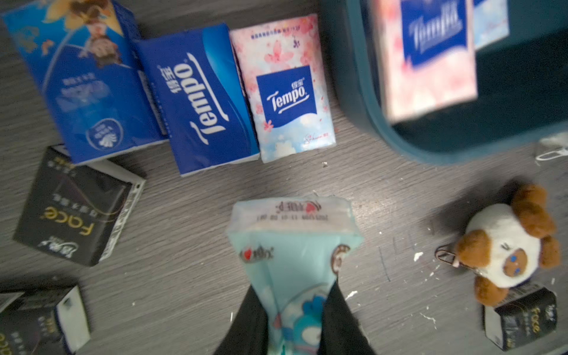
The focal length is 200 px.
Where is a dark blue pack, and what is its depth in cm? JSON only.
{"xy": [188, 61], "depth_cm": 10.7}
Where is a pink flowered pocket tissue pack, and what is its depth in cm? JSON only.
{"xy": [277, 48], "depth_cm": 11.2}
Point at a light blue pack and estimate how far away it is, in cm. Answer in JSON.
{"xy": [72, 37], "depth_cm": 9.7}
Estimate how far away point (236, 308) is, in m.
0.175
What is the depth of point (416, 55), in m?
0.108
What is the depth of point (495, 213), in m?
0.163
